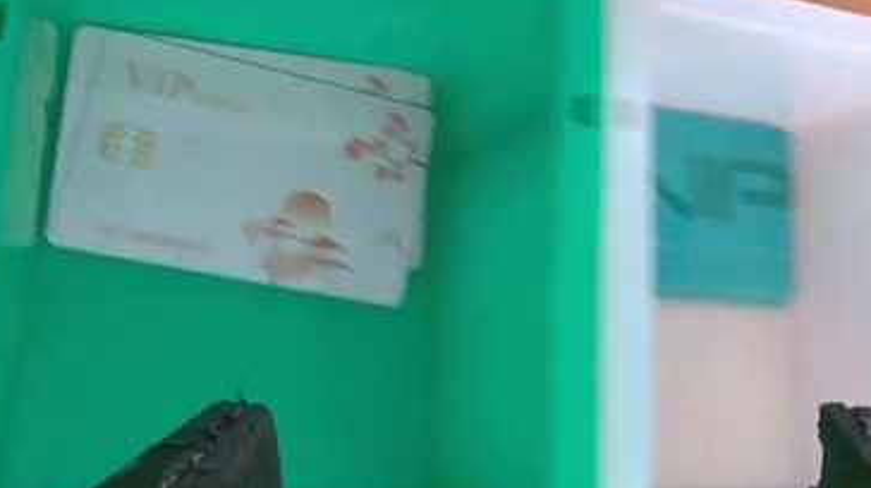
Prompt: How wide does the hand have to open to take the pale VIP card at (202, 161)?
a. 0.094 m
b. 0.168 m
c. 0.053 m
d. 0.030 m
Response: c.

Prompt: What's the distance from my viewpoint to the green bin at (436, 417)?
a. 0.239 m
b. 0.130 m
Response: a.

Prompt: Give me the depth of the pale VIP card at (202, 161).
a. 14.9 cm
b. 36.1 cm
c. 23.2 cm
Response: c.

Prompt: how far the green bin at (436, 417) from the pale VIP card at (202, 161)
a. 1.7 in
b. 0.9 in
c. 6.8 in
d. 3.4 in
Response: d.

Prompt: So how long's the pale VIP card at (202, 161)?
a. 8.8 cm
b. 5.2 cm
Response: a.

